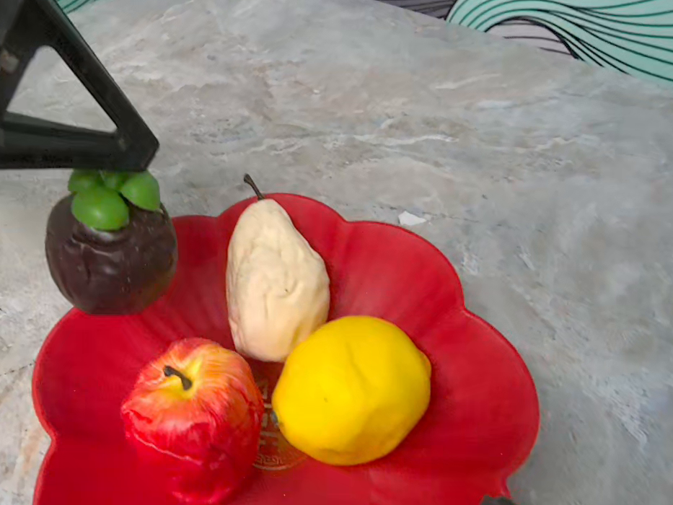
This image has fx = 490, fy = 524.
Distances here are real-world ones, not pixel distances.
| pixel column 560, row 139 to pixel column 253, row 265 dist | 33.7 centimetres |
| pixel column 577, row 242 depth (from camera) | 40.7 centimetres |
| pixel column 410, row 31 z-depth | 61.1 centimetres |
| pixel column 66, row 453 depth from viewpoint | 21.7 centimetres |
| farther object (pixel column 560, row 139 | pixel column 89, row 162) | pixel column 560, row 139 |
| lens-to-pixel column 253, row 265 distance | 27.7 centimetres |
